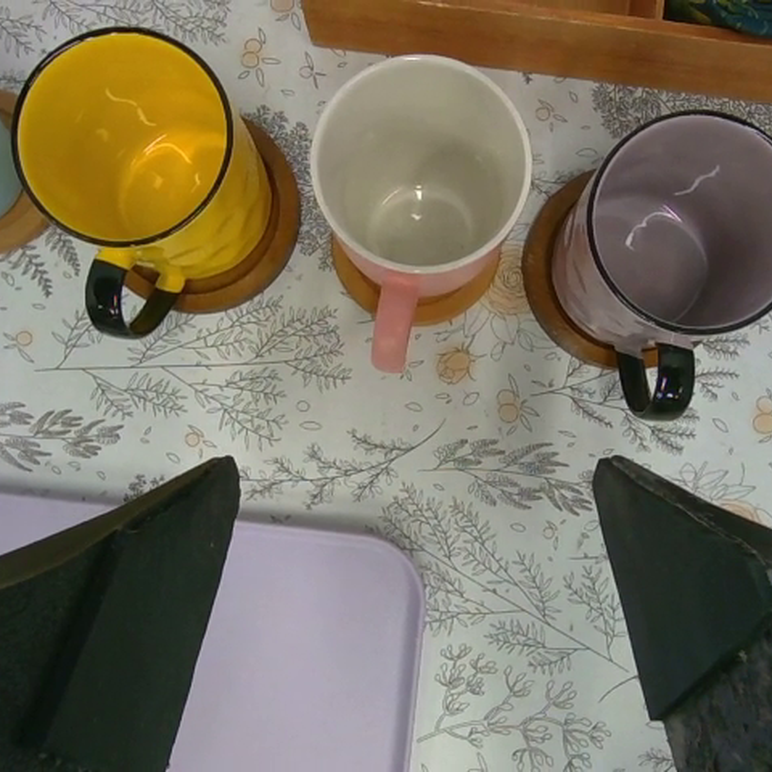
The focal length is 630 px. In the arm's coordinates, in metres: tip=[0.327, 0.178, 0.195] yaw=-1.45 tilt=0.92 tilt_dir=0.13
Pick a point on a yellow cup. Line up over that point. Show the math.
Yellow cup: pixel (135, 153)
Where the gripper would land: (423, 446)
Gap right in the image ≈ -0.143 m
Gap up in the image ≈ 0.146 m
Image right, in the arm's axes = (cos(yaw), sin(yaw)) = (cos(-1.45), sin(-1.45)) = (0.121, -0.993)
Image up, in the arm's axes = (-sin(yaw), cos(yaw)) = (0.993, 0.121)
Move = gap right × image right + gap up × image up = -0.143 × (0.121, -0.993) + 0.146 × (0.993, 0.121) = (0.128, 0.160) m
New position = tip + move = (0.327, 0.178) + (0.128, 0.160) = (0.455, 0.338) m
Distance to move = √(0.128² + 0.160²) = 0.205 m
Lined up to begin with (within 0.02 m)? 0.205 ≥ 0.02, so no
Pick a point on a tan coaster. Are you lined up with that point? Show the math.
Tan coaster: pixel (568, 336)
Where the gripper would land: (423, 446)
Gap right in the image ≈ 0.075 m
Gap up in the image ≈ 0.056 m
Image right, in the arm's axes = (cos(yaw), sin(yaw)) = (cos(-1.45), sin(-1.45)) = (0.121, -0.993)
Image up, in the arm's axes = (-sin(yaw), cos(yaw)) = (0.993, 0.121)
Move = gap right × image right + gap up × image up = 0.075 × (0.121, -0.993) + 0.056 × (0.993, 0.121) = (0.065, -0.068) m
New position = tip + move = (0.327, 0.178) + (0.065, -0.068) = (0.392, 0.110) m
Distance to move = √(0.065² + (-0.068)²) = 0.094 m
Lined up (within 0.02 m)? 0.094 ≥ 0.02, so no
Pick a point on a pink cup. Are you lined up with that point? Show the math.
Pink cup: pixel (422, 151)
Where the gripper would land: (423, 446)
Gap right in the image ≈ 0.000 m
Gap up in the image ≈ 0.138 m
Image right, in the arm's axes = (cos(yaw), sin(yaw)) = (cos(-1.45), sin(-1.45)) = (0.121, -0.993)
Image up, in the arm's axes = (-sin(yaw), cos(yaw)) = (0.993, 0.121)
Move = gap right × image right + gap up × image up = 0.000 × (0.121, -0.993) + 0.138 × (0.993, 0.121) = (0.137, 0.017) m
New position = tip + move = (0.327, 0.178) + (0.137, 0.017) = (0.464, 0.195) m
Distance to move = √(0.137² + 0.017²) = 0.138 m
Lined up (within 0.02 m)? 0.138 ≥ 0.02, so no
